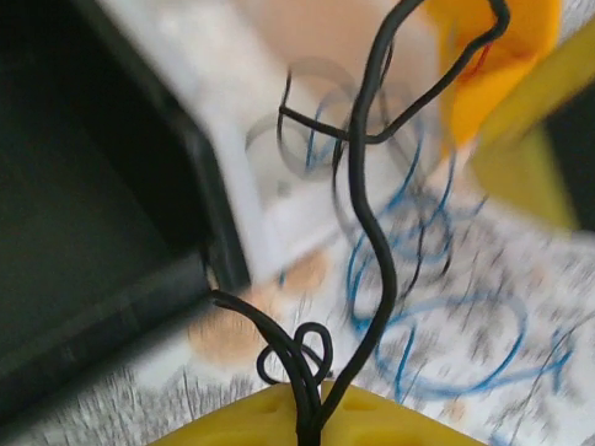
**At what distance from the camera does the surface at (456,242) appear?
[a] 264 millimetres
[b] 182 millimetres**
a

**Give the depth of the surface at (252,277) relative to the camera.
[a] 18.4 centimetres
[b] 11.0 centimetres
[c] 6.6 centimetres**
a

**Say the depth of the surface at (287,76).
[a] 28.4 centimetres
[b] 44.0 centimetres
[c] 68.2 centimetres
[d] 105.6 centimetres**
a

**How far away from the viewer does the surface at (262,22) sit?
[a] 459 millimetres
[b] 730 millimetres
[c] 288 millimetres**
c

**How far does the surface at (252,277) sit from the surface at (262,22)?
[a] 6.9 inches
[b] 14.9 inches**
a

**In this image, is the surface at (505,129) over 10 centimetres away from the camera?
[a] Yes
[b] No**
a

